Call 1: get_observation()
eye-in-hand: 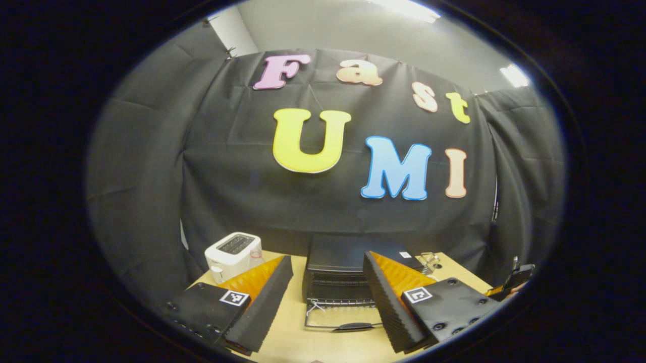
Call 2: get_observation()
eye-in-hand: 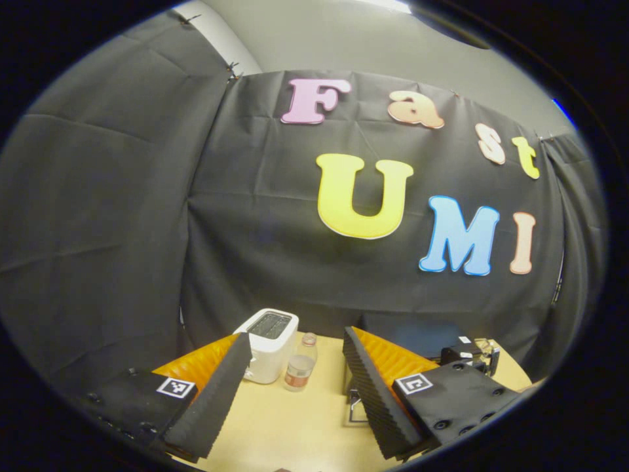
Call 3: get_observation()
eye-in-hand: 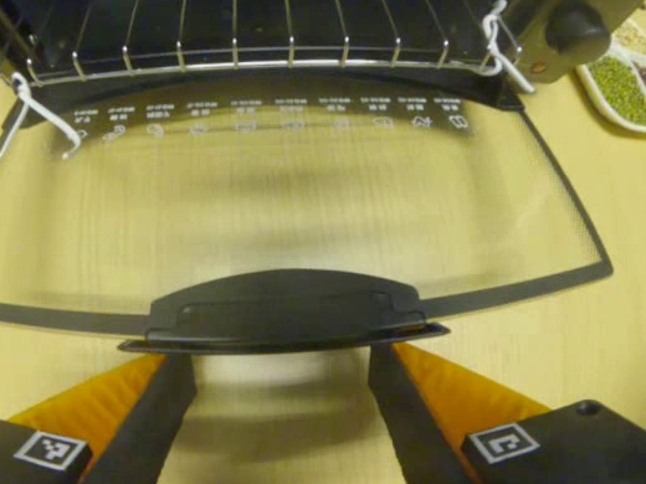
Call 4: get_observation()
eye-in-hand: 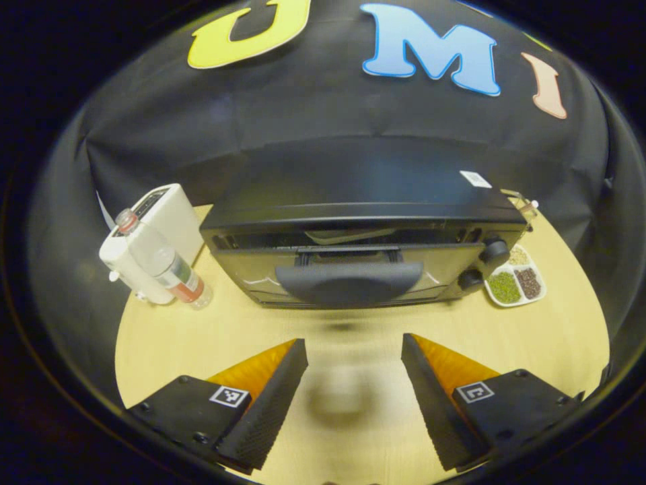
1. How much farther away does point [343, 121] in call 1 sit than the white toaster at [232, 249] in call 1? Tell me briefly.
Approximately 10.6 in.
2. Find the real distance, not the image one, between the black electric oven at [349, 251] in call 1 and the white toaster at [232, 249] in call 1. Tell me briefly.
14.7 in
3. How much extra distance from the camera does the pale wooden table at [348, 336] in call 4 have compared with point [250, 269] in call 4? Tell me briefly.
Around 2.3 in deeper.
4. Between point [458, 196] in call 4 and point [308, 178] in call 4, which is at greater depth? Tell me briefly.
Point [308, 178] in call 4 is deeper.
